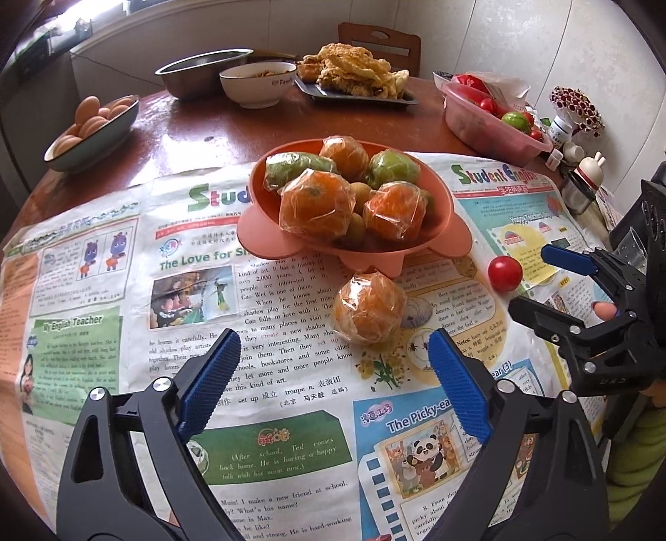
Of the white bowl seen at 258,85 and the point at 358,472, the camera is farther from the white bowl seen at 258,85.
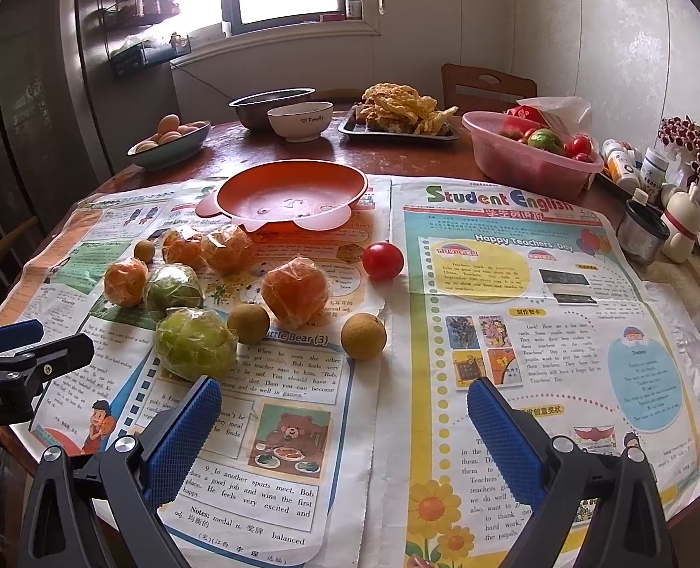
Of the orange plate seen at 294,195 and the newspaper seen at 521,346, the camera is farther from the orange plate.
